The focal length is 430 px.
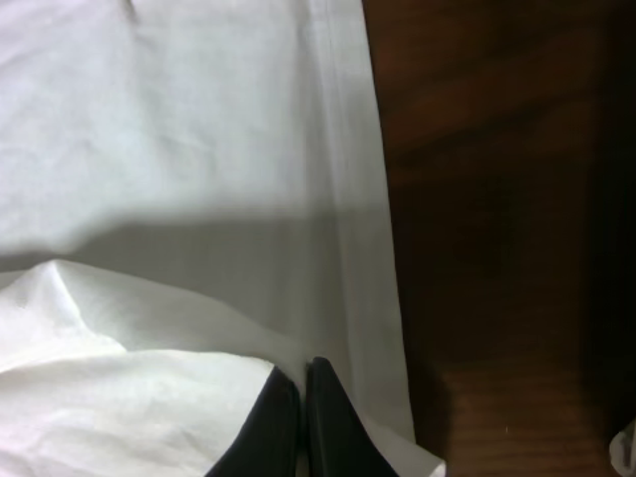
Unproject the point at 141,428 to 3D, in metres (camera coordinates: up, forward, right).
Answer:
(-0.072, 0.160, -0.067)

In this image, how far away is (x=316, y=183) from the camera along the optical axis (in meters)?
0.159

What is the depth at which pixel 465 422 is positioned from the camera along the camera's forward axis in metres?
0.145

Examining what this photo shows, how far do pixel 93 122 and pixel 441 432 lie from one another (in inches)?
7.03

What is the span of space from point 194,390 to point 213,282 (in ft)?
0.128

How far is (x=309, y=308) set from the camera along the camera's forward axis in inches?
6.15

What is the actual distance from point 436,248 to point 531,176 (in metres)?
0.040

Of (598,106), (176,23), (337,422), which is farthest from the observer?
(176,23)

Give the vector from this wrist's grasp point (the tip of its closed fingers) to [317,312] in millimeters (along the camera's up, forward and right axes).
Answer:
(8, 61, 3)

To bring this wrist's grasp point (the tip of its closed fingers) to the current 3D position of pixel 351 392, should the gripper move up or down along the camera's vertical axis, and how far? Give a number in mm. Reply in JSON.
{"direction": "down", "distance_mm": 19}

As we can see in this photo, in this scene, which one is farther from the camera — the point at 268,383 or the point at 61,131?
the point at 61,131

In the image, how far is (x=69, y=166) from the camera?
174 mm

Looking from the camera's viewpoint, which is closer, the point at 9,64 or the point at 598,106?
the point at 598,106

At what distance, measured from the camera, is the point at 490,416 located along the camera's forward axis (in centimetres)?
14.5

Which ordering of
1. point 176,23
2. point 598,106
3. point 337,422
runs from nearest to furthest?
point 337,422
point 598,106
point 176,23

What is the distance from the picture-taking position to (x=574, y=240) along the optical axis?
0.146 meters

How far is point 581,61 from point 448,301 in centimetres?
9.5

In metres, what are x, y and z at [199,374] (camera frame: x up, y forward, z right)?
(-0.047, 0.148, -0.041)

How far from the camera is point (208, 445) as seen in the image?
0.156 metres

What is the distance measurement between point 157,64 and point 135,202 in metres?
0.057

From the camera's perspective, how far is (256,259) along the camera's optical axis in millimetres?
161

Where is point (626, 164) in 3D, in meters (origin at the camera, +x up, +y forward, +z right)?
(0.025, 0.146, 0.103)

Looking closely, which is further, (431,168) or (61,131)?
(61,131)

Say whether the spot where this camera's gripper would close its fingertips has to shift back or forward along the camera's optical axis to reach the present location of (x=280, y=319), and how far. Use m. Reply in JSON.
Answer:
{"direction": "forward", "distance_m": 0.063}

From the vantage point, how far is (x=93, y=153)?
17.3 centimetres

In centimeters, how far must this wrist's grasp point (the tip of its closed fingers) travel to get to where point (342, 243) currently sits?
7.0
